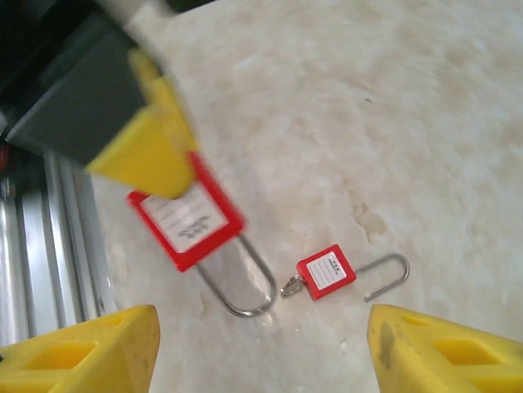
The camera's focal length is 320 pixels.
> For the silver key at [292, 286], what's the left/right correction for the gripper? Roughly is fine. Tell me briefly.
From here, 3 centimetres right.
> Along the tool's pointing axis, how far past the tip is the silver key at [292, 286]? Roughly is fine. Tell me briefly.
I'd say 18 centimetres.
